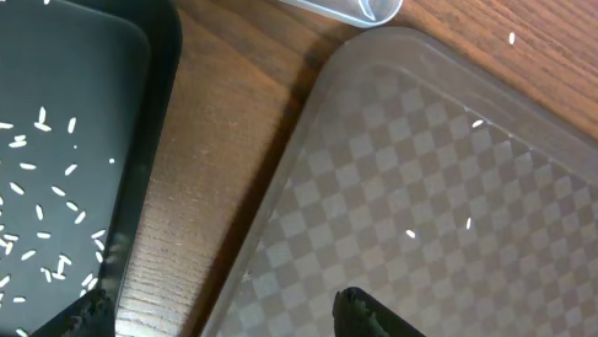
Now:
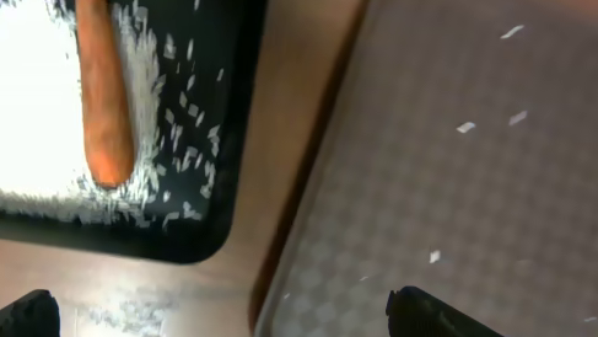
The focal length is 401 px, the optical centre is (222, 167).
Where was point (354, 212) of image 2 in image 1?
[269, 330]
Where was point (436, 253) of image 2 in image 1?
out of view
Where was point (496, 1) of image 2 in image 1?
[462, 88]
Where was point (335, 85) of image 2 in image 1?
[262, 177]
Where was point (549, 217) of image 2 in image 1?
[482, 331]
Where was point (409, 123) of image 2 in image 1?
[345, 228]
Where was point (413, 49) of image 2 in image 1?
[360, 139]
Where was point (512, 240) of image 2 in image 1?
out of view
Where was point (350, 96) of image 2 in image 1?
[279, 194]
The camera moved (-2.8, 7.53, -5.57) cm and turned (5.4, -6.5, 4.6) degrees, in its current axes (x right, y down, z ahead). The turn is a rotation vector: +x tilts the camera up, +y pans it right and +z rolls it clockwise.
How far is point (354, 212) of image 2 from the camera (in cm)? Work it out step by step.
In image 1: (269, 330)
Lens distortion: small
Without the rotation = (269, 330) rotated by (-5.4, 6.5, -4.6) degrees = (335, 374)
Shift in y = 374 − 212 = 162 px
Pixels from centre = 374 − 167 = 207 px
Depth = (focal length × move down − pixels from centre × move ahead) ÷ shift = (401 × 7.53 − 207 × (-5.57)) ÷ 162 = (3019.53 − (-1152.99)) ÷ 162 = 4172.52 ÷ 162 = 25.8 cm
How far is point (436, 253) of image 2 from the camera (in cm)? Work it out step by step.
In image 1: out of view, so can't triangulate
Depth ≈ 26.3 cm
